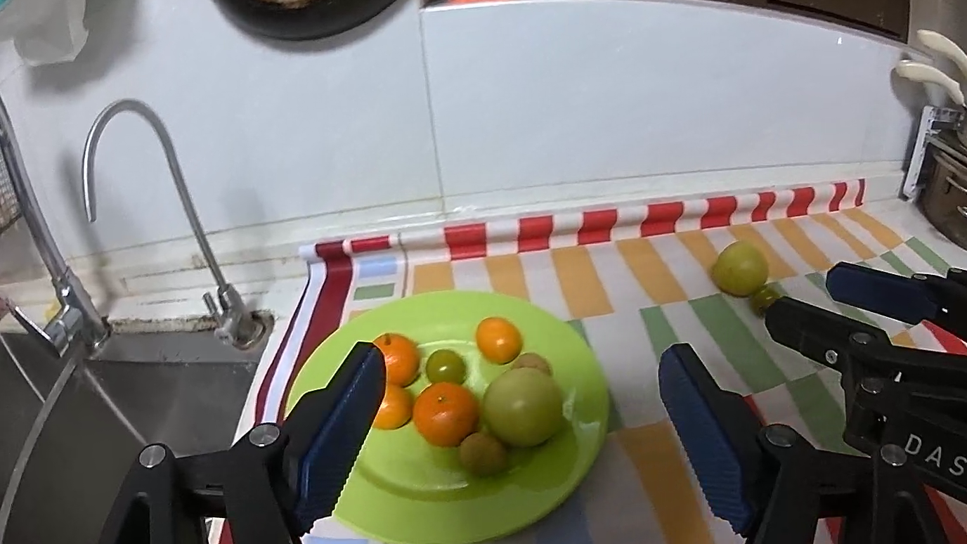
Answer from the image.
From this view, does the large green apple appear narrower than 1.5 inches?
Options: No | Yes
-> No
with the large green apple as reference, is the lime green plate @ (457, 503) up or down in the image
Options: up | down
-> down
